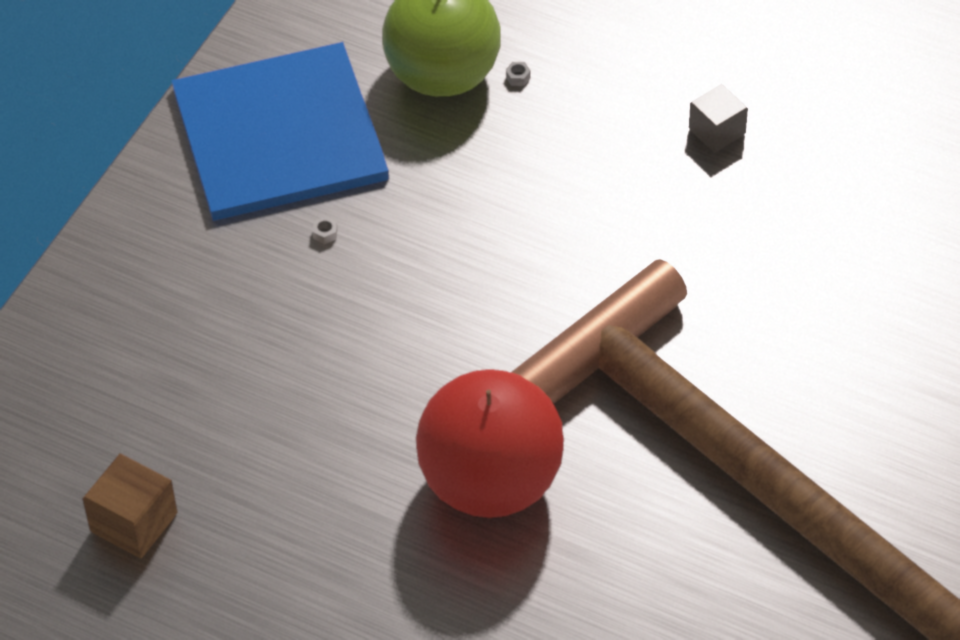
The hammer at pixel (732, 442) is how far from the camera? Answer: 1.46 meters
How far into the scene is the tile at pixel (279, 130), counting from the camera? Answer: 1.61 meters
In this picture, how far from the camera is the nut at pixel (518, 68)? Answer: 1.65 meters
Checking: how far is the cube at pixel (130, 505) from my camera right now? Answer: 1.43 meters
Please tell me the depth of point (16, 508) as seen from the camera. Answer: 1.47 meters
How far does the camera sit from point (541, 455)? Answer: 1.42 meters
